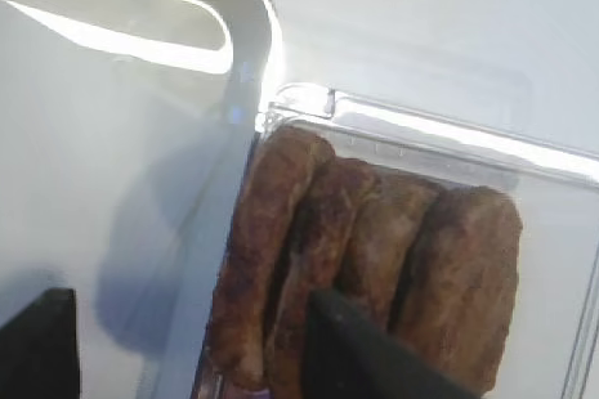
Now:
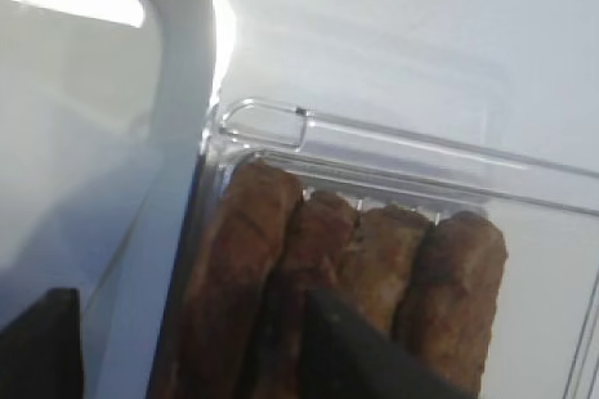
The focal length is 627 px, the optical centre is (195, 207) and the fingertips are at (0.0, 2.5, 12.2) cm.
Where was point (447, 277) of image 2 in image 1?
[451, 222]
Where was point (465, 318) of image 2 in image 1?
[465, 254]
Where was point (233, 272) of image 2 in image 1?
[270, 187]
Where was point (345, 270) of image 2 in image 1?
[365, 212]
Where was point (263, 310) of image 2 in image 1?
[294, 224]
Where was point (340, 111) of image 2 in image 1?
[370, 93]
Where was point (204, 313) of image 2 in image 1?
[248, 215]
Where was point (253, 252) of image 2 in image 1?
[286, 176]
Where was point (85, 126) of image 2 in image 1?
[172, 111]
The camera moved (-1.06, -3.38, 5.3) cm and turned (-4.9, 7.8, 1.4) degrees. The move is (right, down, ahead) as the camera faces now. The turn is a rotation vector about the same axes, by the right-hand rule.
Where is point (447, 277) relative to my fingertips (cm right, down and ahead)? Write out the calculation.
Same point in image 1: (451, 222)
Lens distortion: small
Without the rotation = (451, 222) rotated by (4.9, -7.8, -1.4) degrees = (356, 164)
Parallax in y = 164 - 277 = -113 px
Pixels from centre = 164 - 207 = -43 px
Depth = (focal length · move down - pixels from centre · move ahead) / parallax = (627 · (-3.38) - (-43) · 5.3) / (-113) = (-2119.26 - (-227.9)) / (-113) = -1891.36 / (-113) = 16.7 cm
Right of the camera = (x - centre x) · depth / focal length = (447 - 195) · 16.7 / 627 = 6.7 cm
Down from the camera = (y - centre y) · depth / focal length = (277 - 207) · 16.7 / 627 = 1.9 cm
Offset = (right, down, depth) - fingertips = (6.7, 1.9, 16.7) - (0.0, 2.5, 12.2) = (6.7, -0.6, 4.5) cm
Between the fingers? no
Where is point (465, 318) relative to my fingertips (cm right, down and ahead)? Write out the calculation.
Same point in image 1: (465, 254)
Lens distortion: small
Without the rotation = (465, 254) rotated by (4.9, -7.8, -1.4) degrees = (369, 194)
Parallax in y = 194 - 318 = -124 px
Pixels from centre = 194 - 207 = -13 px
Depth = (focal length · move down - pixels from centre · move ahead) / parallax = (627 · (-3.38) - (-13) · 5.3) / (-124) = (-2119.26 - (-68.9)) / (-124) = -2050.36 / (-124) = 16.5 cm
Right of the camera = (x - centre x) · depth / focal length = (465 - 195) · 16.5 / 627 = 7.1 cm
Down from the camera = (y - centre y) · depth / focal length = (318 - 207) · 16.5 / 627 = 2.9 cm
Offset = (right, down, depth) - fingertips = (7.1, 2.9, 16.5) - (0.0, 2.5, 12.2) = (7.1, 0.4, 4.3) cm
Between the fingers? no
